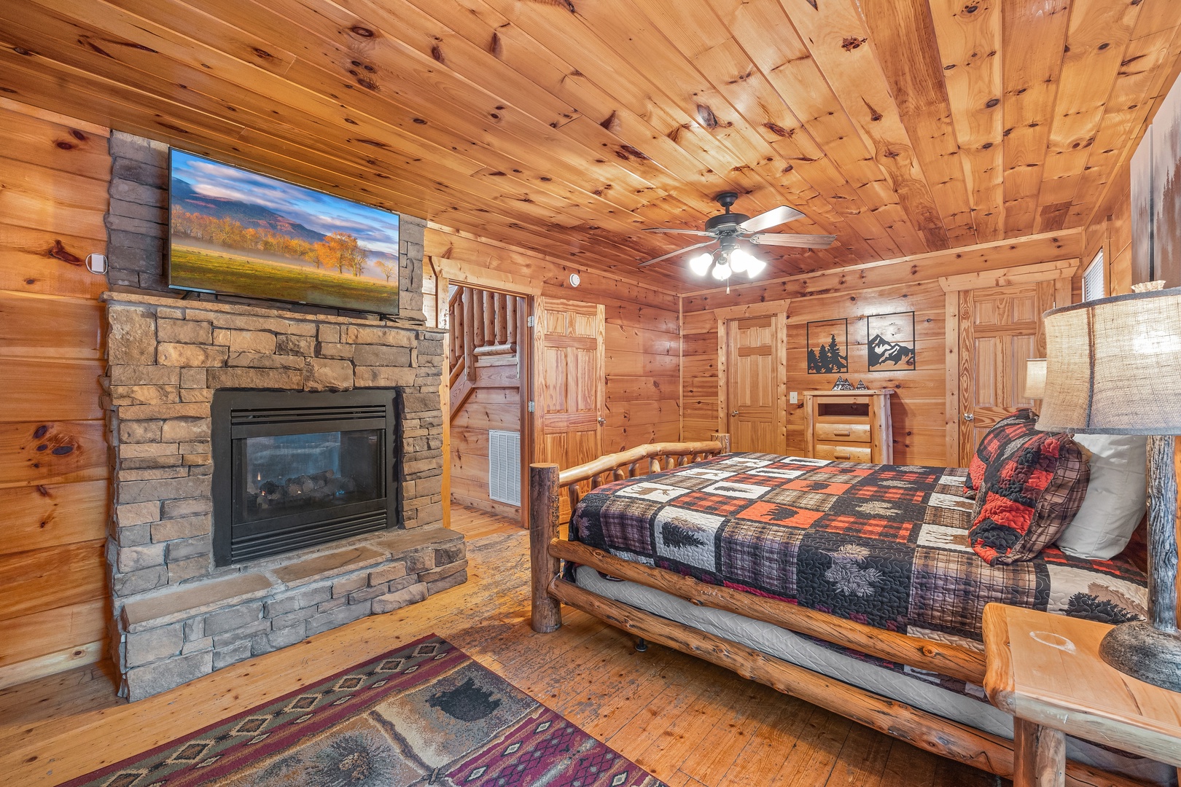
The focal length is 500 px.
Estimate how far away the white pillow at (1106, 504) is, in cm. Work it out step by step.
Edge pixels: (1115, 434), (1095, 558)
Actual size: about 36.8 cm
Apparent size = sqrt((1115 - 1095)^2 + (558 - 434)^2) = 126 px
Depth = focal length * actual size / apparent size = 500 * 36.8 / 126 = 146.0 cm
